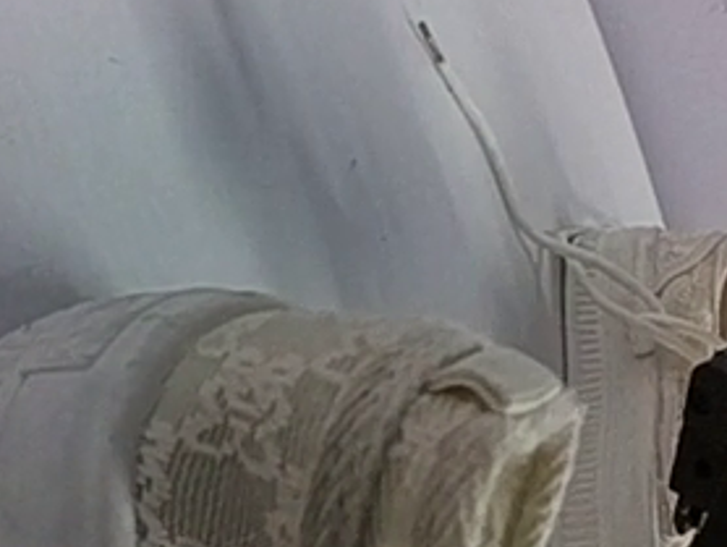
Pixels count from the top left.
Question: So how far away from us is pixel (160,163) in this picture?
Answer: Roughly 0.190 metres from the viewpoint.

Question: Of pixel (341,24) and pixel (555,200), which lies nearer to the camera?
Answer: That's pixel (341,24).

Question: Give me the depth of pixel (657,422).
Answer: About 0.330 metres.

Question: Report the depth value at pixel (696,404).
Answer: Estimated at 0.221 metres.

